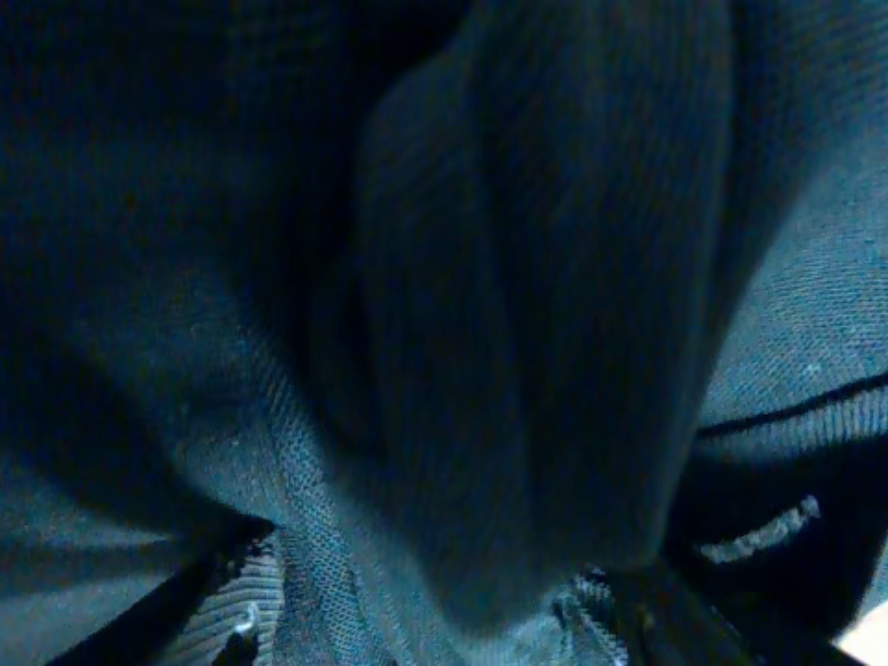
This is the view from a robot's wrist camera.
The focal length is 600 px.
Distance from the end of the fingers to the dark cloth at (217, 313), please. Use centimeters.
5.0 cm
